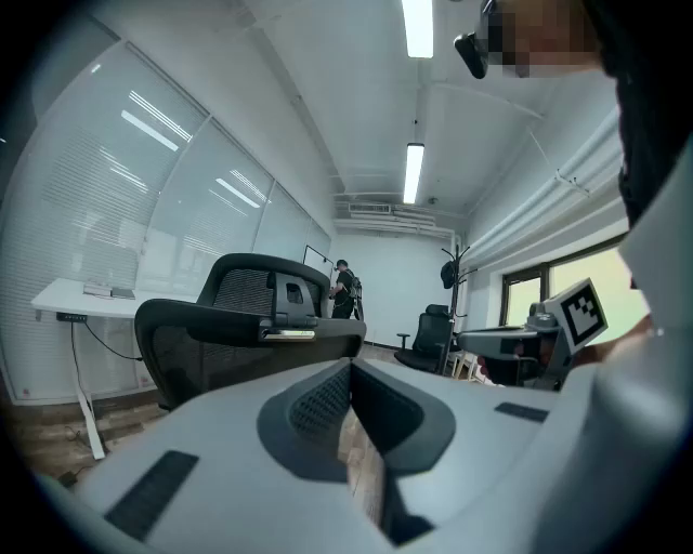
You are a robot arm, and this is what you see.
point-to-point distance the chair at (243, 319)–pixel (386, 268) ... 11.5 feet.
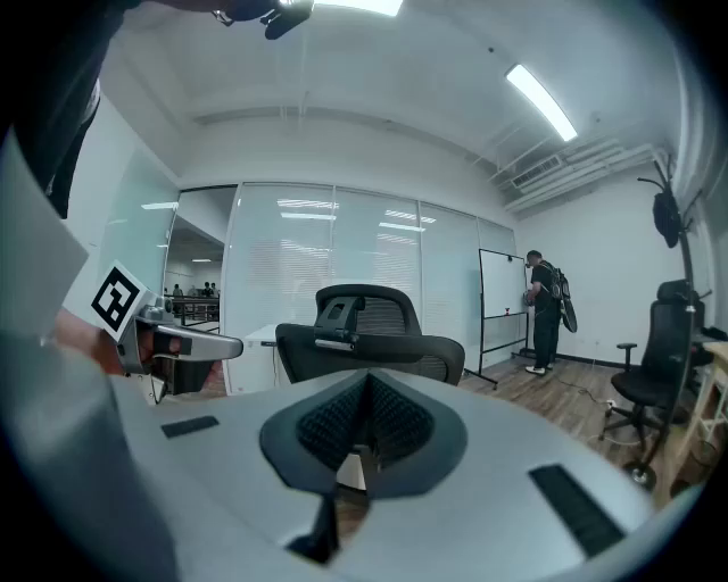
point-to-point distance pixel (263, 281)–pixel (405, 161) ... 7.7 feet.
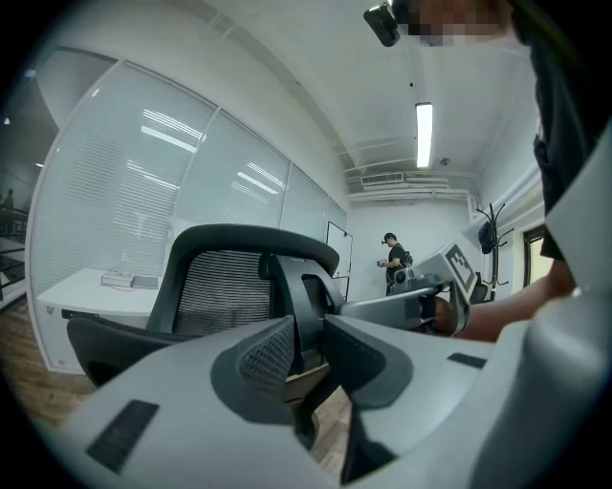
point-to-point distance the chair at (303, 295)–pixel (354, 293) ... 10.9 feet.
